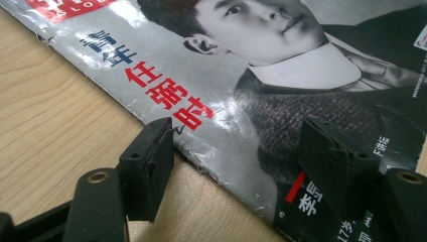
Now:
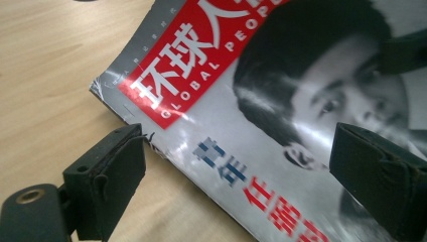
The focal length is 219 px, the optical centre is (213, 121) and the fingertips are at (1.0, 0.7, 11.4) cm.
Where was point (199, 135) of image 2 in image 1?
[93, 29]
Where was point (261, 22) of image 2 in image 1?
out of view
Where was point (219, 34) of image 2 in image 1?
out of view
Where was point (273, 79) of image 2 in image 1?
out of view
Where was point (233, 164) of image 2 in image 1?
[121, 51]
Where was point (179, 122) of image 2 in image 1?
[74, 19]
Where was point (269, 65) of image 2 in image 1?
out of view
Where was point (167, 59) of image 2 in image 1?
out of view
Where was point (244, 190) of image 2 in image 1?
[126, 70]
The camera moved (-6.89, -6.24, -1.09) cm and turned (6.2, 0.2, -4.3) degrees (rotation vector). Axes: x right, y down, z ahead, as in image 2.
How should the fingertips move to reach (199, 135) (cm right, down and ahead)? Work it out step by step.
Same point in image 1: (93, 29)
Lens distortion: small
Corrected for the turn = (93, 29) rotated by (-6.2, -0.2, 4.3) degrees = (103, 47)
Parallax in x = 103 - 199 = -96 px
Pixels from centre = 103 - 213 = -110 px
Depth = (focal length * move right - pixels from centre * move ahead) / parallax = (219 * (-6.89) - (-110) * (-1.09)) / (-96) = (-1508.91 - 119.9) / (-96) = -1628.81 / (-96) = 17.0 cm
Right of the camera = (x - centre x) * depth / focal length = (199 - 213) * 17.0 / 219 = -1.1 cm
Down from the camera = (y - centre y) * depth / focal length = (135 - 121) * 17.0 / 219 = 1.1 cm
Offset = (right, down, depth) - fingertips = (-1.1, 1.1, 17.0) - (1.0, 0.7, 11.4) = (-2.1, 0.4, 5.6) cm
Is that point where the fingertips would close? no
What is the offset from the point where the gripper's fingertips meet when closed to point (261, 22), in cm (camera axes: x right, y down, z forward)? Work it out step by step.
Same point in image 1: out of view, so can't triangulate
Depth by eye ≈ 16.7 cm
Right of the camera = (x - centre x) * depth / focal length = (261 - 213) * 16.7 / 219 = 3.7 cm
Down from the camera = (y - centre y) * depth / focal length = (22 - 121) * 16.7 / 219 = -7.5 cm
Offset = (right, down, depth) - fingertips = (3.7, -7.5, 16.7) - (1.0, 0.7, 11.4) = (2.7, -8.2, 5.3) cm
Is that point where the fingertips would close? no
